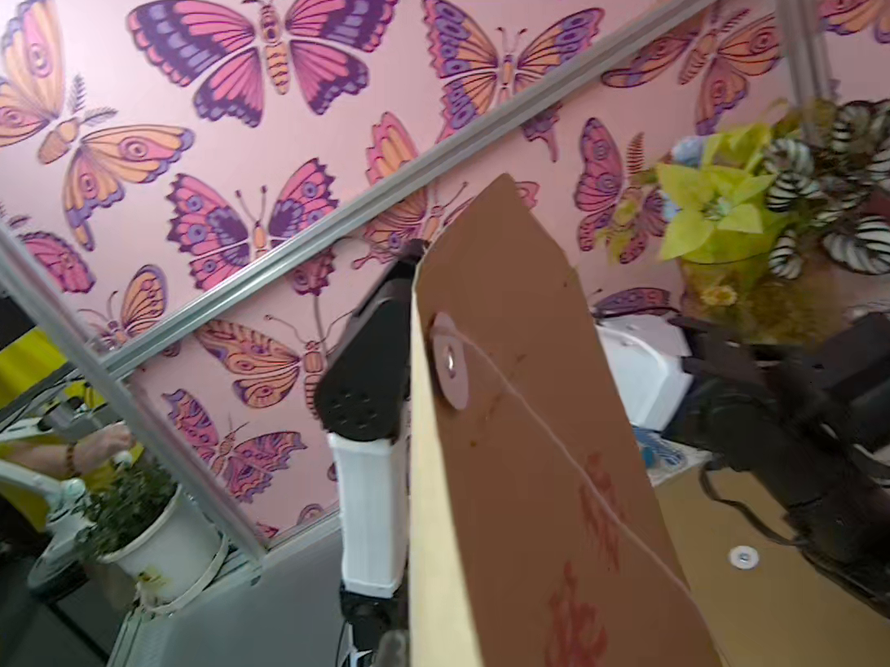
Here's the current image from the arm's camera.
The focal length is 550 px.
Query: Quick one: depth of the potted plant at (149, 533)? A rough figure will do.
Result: 34 in
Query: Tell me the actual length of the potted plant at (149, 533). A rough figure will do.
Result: 9 in
